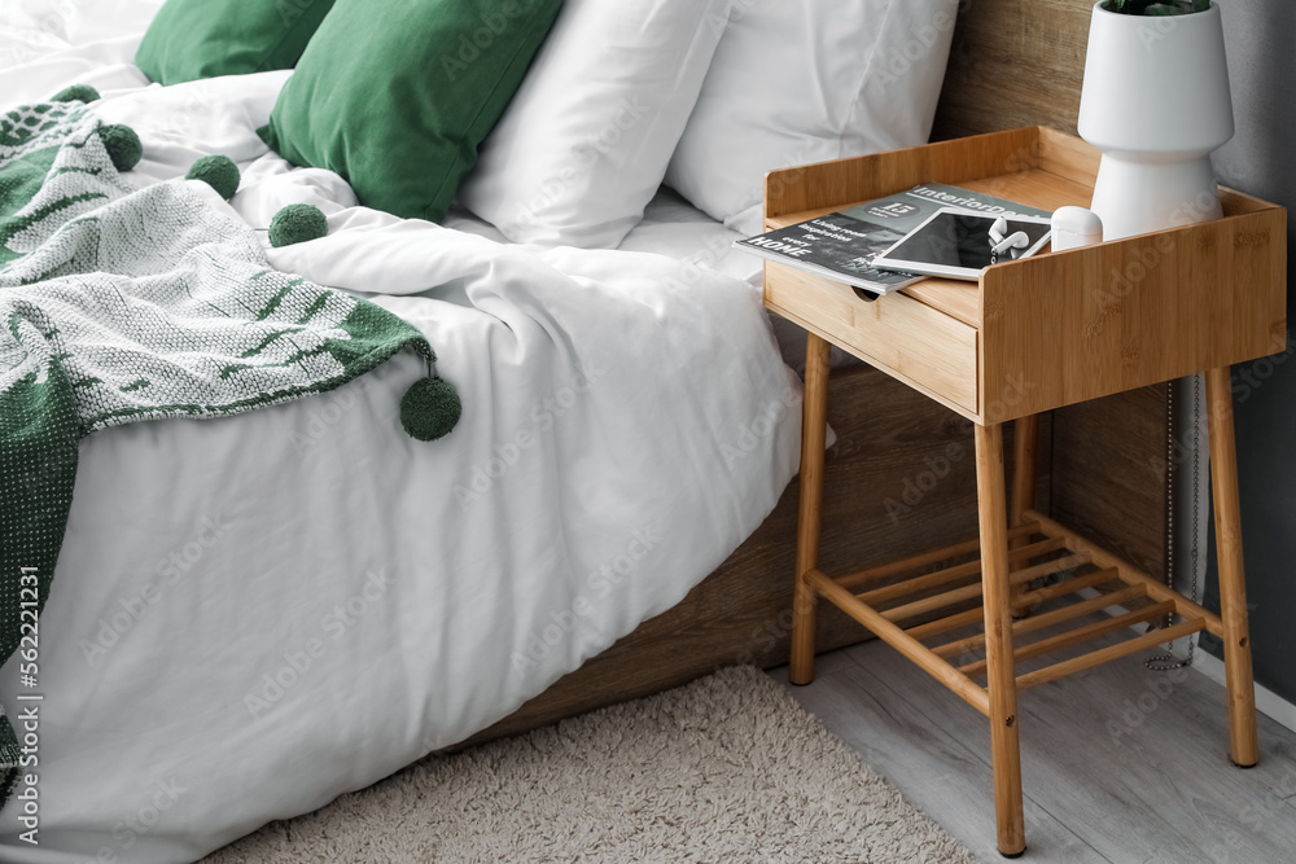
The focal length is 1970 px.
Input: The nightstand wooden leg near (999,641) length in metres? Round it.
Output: 0.4
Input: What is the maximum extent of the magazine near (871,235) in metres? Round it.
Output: 0.3
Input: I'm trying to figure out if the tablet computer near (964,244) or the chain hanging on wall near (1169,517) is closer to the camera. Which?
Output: tablet computer
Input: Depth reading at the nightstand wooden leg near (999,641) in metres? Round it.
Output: 1.9
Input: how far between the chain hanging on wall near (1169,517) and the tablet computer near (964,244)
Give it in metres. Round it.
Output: 0.5
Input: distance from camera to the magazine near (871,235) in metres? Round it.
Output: 1.9
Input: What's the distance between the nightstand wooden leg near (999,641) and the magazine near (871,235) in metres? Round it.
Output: 0.4
